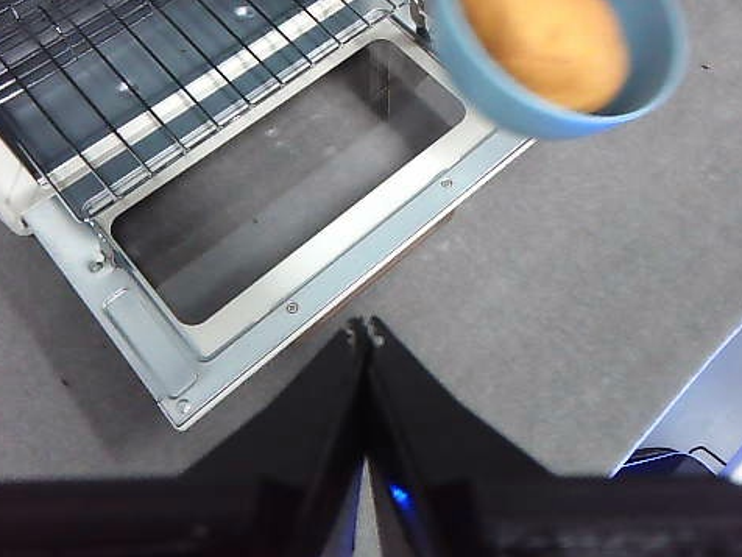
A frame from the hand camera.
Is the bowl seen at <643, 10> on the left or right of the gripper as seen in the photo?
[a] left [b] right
[b] right
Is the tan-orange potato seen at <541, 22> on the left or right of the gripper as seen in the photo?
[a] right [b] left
[a] right
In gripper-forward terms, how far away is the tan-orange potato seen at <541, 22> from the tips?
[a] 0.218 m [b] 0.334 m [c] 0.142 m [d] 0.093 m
[a] 0.218 m
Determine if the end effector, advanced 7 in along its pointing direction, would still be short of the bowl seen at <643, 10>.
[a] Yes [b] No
[a] Yes
